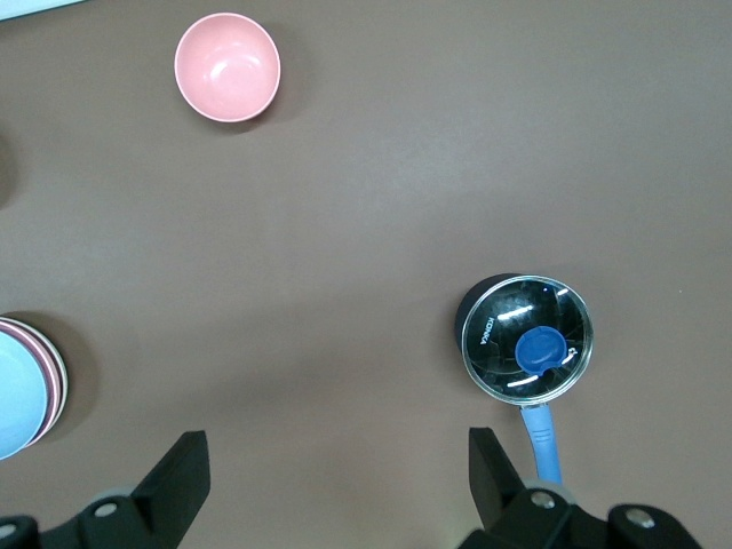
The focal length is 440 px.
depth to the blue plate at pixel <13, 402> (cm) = 62.0
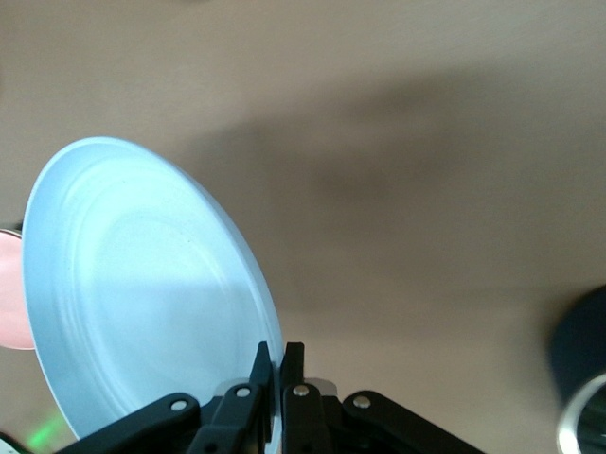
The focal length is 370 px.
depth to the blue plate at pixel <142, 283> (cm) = 20.5
